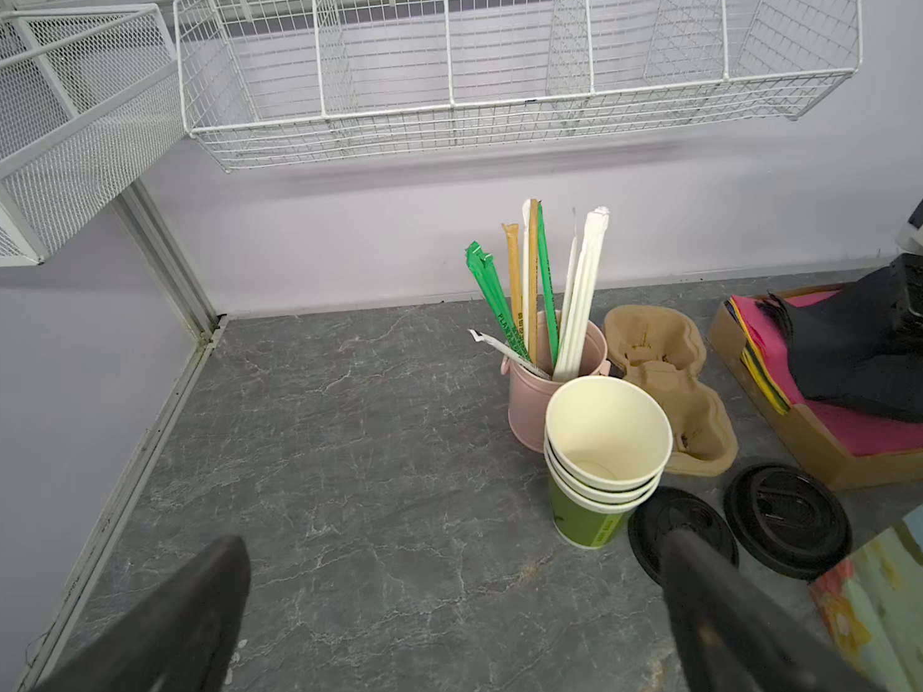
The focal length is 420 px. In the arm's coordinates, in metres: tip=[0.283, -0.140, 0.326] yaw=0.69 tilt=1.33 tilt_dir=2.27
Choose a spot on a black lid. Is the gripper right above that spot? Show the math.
Black lid: at (784, 513)
Where the gripper would land: below the picture
Error right in the picture ≈ 0.284 m
Error up in the picture ≈ 0.135 m
Picture right, in the arm's axes = (cos(yaw), sin(yaw)) = (cos(0.69), sin(0.69)) = (0.771, 0.637)
Picture up, in the arm's axes = (-sin(yaw), cos(yaw)) = (-0.637, 0.771)
Move = error right * picture right + error up * picture up = 0.284 * (0.771, 0.637) + 0.135 * (-0.637, 0.771) = (0.133, 0.285) m
Goal = tip + move = (0.283, -0.140) + (0.133, 0.285) = (0.416, 0.145) m
Distance to move = sqrt(0.133^2 + 0.285^2) = 0.315 m
Lined up (within 0.02 m)? 0.315 >= 0.02, so no
